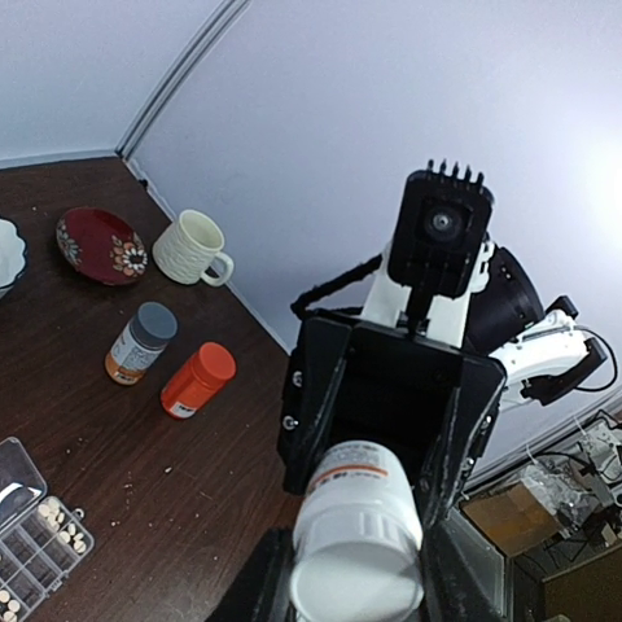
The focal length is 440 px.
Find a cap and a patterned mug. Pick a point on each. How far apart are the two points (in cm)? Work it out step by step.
Cap: at (214, 363), depth ≈ 48.9 cm
Patterned mug: at (188, 246), depth ≈ 64.4 cm
Gap across the image ≈ 19.2 cm
Depth gap = 64.4 − 48.9 = 15.5 cm
Distance = √(gap across the image² + depth gap²) = √(19.2² + 15.5²) = 24.7 cm
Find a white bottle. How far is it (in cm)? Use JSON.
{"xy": [358, 531], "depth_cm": 8.2}
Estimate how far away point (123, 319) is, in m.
0.55
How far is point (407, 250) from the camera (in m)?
0.17
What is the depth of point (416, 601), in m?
0.08
